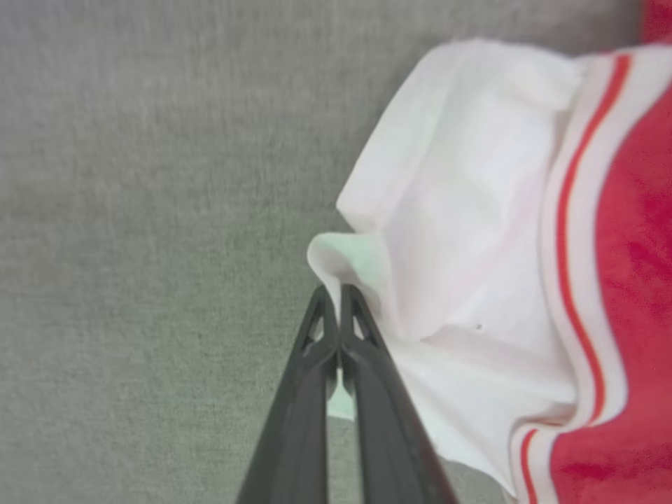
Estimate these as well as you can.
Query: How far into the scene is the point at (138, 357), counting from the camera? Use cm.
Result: 12.5 cm
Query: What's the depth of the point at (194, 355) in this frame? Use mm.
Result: 125 mm
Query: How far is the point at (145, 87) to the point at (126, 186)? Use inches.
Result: 1.3 in
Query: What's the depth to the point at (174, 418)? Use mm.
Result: 131 mm
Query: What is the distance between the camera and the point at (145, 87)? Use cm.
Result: 10.5 cm
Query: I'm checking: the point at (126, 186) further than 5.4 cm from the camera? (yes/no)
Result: yes
